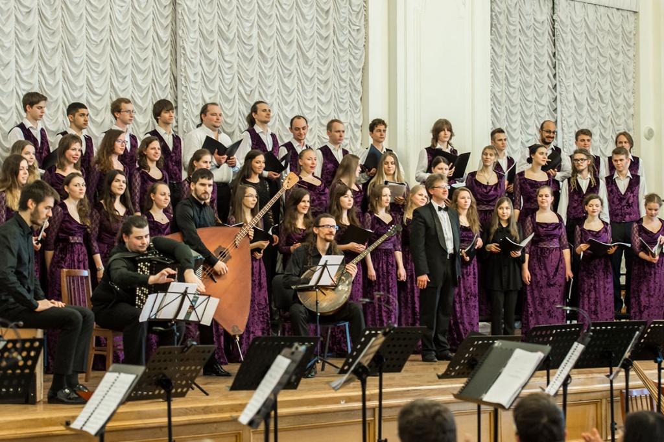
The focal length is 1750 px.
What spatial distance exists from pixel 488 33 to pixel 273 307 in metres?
7.41

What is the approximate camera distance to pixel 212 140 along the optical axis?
14.9 metres

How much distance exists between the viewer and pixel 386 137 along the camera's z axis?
66.1 ft

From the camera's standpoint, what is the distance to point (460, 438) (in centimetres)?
1207

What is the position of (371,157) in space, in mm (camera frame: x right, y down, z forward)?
(386, -612, 16953)

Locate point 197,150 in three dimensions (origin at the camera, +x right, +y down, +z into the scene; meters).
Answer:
(-1.14, -0.60, 14.87)

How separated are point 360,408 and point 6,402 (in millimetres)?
2306

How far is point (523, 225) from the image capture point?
17047mm

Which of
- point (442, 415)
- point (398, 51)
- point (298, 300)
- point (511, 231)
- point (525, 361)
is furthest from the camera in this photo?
point (398, 51)

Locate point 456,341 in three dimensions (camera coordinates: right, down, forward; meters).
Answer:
(1.14, 1.10, 15.97)

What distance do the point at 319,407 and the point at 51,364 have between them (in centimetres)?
316

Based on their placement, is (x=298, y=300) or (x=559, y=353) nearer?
(x=559, y=353)

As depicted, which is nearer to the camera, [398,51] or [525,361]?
[525,361]

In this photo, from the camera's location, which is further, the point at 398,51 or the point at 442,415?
the point at 398,51

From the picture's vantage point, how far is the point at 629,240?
18.2m

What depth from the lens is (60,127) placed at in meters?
17.5

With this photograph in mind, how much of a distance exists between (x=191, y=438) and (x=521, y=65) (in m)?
14.0

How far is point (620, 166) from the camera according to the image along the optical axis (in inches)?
732

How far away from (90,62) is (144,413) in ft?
26.8

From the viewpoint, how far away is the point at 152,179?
1448 cm

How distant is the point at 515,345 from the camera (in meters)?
8.71

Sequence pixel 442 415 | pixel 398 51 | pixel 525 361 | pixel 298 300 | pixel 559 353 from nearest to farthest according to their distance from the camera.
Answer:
1. pixel 442 415
2. pixel 525 361
3. pixel 559 353
4. pixel 298 300
5. pixel 398 51

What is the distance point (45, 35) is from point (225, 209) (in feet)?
10.1
